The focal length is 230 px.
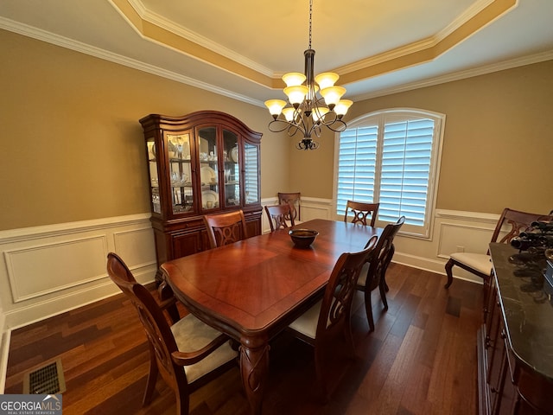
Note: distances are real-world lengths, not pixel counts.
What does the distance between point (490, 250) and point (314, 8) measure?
2348 millimetres

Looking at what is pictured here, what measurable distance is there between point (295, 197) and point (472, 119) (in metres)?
2.58

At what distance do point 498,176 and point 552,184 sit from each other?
407 millimetres

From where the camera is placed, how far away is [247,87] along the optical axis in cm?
313

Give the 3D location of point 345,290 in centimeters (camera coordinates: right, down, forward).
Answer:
(41, 49, 134)

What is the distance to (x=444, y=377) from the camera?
1.53 meters

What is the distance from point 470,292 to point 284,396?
2.48 m

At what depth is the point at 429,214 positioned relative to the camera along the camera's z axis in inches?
120

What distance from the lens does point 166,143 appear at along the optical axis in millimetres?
2355

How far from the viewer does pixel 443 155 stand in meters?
2.88

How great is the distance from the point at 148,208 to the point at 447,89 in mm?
3917

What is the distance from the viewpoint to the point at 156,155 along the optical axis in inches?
93.0

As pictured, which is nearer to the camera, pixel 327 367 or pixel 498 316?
pixel 498 316

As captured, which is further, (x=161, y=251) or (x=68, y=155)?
(x=161, y=251)

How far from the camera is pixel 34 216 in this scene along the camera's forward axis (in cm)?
200

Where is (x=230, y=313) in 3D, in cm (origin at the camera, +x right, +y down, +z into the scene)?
(-21, 48, 102)

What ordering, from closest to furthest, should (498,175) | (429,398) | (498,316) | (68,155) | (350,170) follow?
(498,316), (429,398), (68,155), (498,175), (350,170)

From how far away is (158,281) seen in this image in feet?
8.63

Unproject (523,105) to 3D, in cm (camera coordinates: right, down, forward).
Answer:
(260, -108, 238)

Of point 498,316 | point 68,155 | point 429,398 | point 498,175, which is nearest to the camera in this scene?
point 498,316

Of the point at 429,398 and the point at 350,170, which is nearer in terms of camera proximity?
the point at 429,398

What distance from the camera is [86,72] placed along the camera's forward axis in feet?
7.04

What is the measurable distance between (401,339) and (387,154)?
94.2 inches
